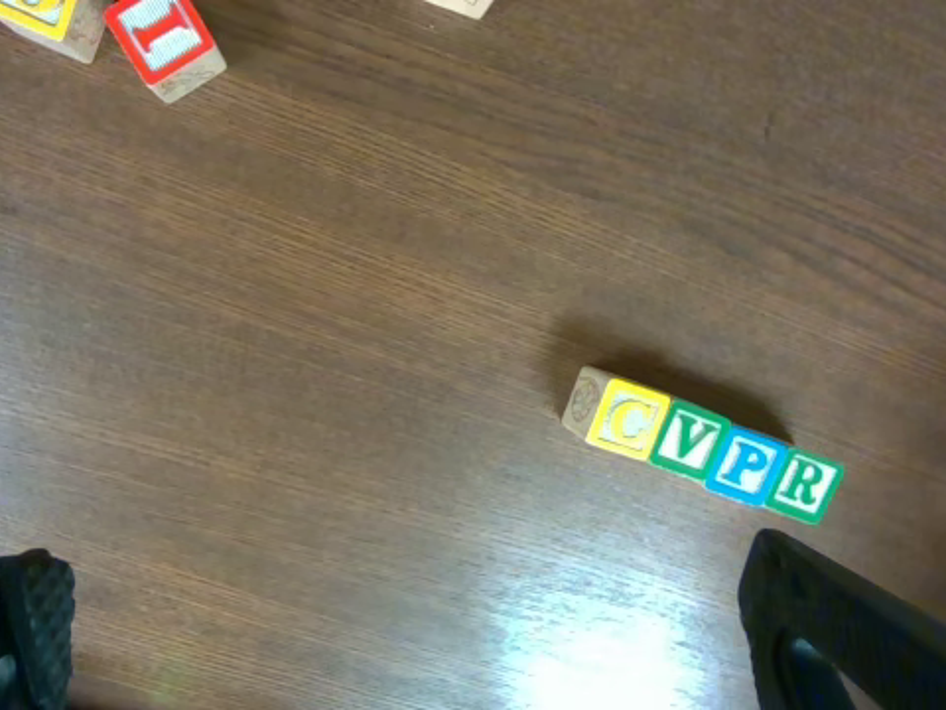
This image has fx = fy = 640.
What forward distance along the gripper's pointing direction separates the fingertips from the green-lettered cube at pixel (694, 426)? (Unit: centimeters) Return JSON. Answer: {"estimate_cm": 15.9}
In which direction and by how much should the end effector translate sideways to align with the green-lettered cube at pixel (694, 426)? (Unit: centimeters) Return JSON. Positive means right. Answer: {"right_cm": 13.0}
